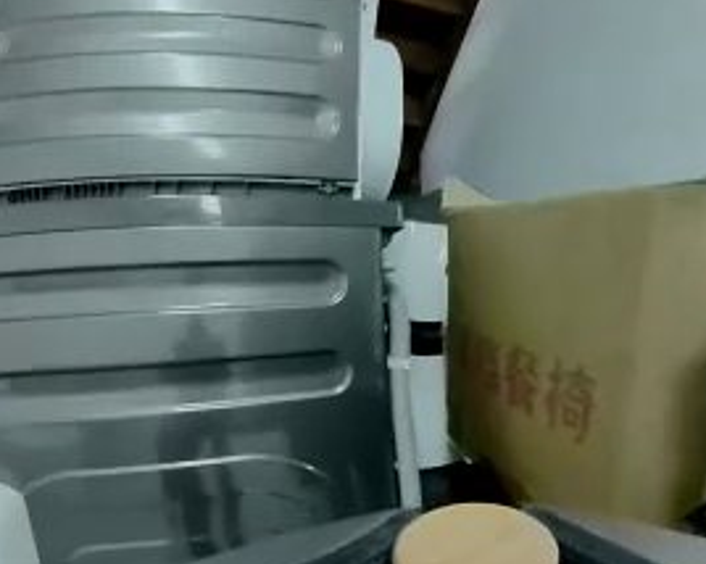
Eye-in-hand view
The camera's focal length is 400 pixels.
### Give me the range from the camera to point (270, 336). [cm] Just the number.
40.0

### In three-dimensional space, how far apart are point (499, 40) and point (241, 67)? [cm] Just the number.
152.2

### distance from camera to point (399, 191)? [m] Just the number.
2.229

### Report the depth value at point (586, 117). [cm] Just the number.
104.4

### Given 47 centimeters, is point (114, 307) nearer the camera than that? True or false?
true

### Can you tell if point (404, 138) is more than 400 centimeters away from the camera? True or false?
false

